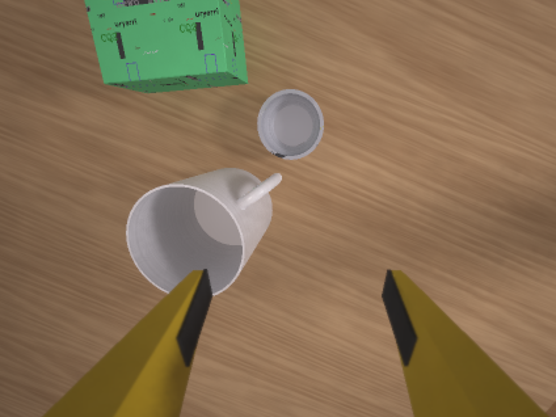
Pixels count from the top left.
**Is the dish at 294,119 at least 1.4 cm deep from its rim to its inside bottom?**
yes

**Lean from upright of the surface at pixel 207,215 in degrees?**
90

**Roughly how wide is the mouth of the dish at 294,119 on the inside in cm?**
6.0

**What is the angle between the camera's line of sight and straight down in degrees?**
17

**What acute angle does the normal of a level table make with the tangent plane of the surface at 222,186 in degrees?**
1

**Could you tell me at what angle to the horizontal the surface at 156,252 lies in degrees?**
89

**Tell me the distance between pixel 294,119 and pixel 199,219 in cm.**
16.1

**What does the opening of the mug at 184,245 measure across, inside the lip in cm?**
9.5

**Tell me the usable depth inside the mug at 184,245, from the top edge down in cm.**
11.6

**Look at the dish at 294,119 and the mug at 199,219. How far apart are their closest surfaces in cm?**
1.8

